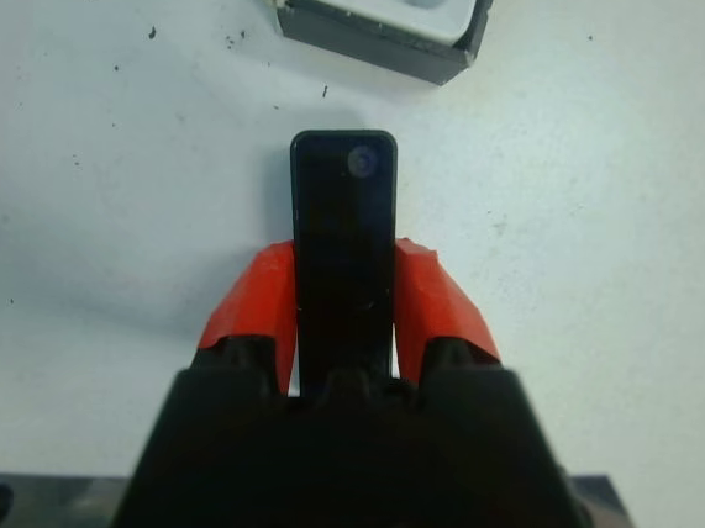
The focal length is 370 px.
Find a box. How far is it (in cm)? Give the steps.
Position in the image: (382, 14)
Endpoints: (278, 24), (485, 24)
Apparent size = 485 - 278 = 207 px
Physical size ~ 5.1 cm
Depth = focal length * physical size / apparent size = 370 * 5.1 / 207 = 9.1 cm
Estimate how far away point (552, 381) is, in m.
0.14
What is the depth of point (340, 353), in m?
0.12
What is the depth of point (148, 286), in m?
0.12
